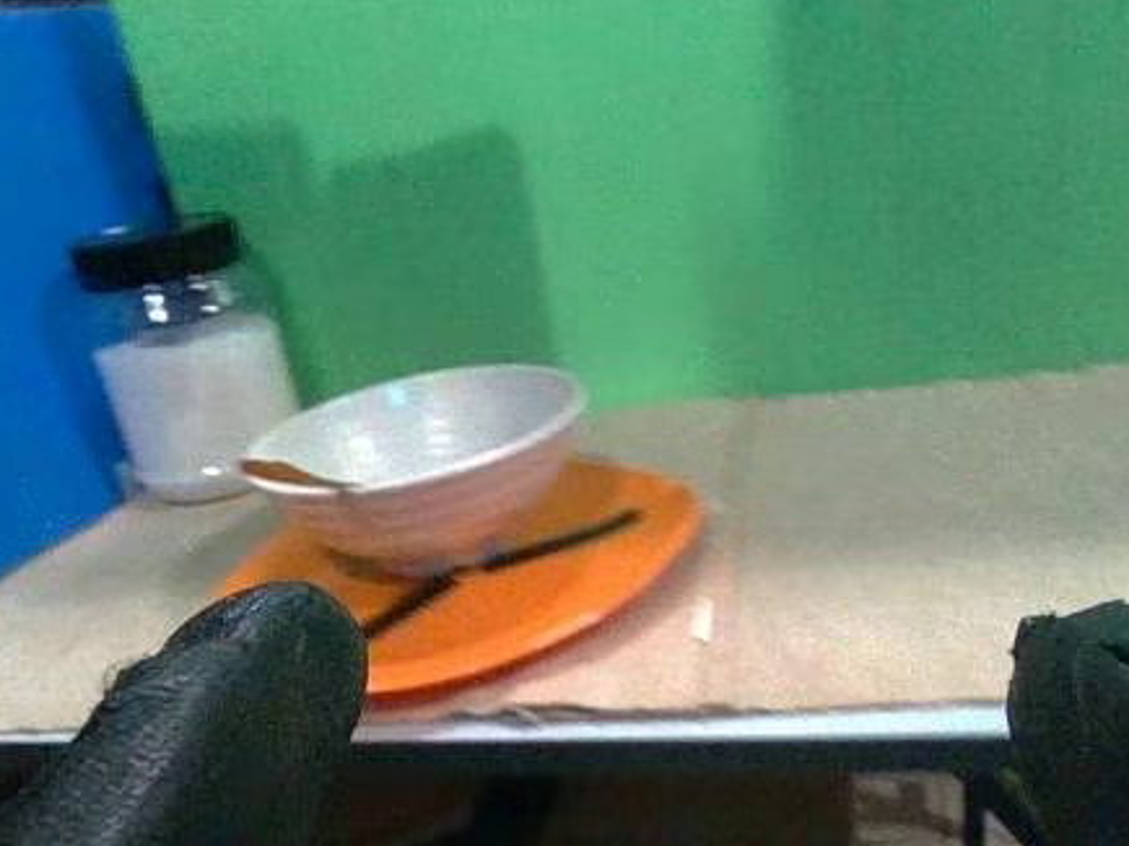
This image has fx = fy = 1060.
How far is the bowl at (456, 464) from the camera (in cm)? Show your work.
True size ≈ 12.8 cm
Edges: (283, 511), (574, 433)
Size in pixels = √((574 - 283)² + (511 - 433)²) = 301 px
Distance from the camera = focal length · true size / size in pixels = 1060 · 12.8 / 301 = 45.1 cm
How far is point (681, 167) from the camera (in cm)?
60.6
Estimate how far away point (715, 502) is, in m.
0.532
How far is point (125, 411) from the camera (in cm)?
61.7
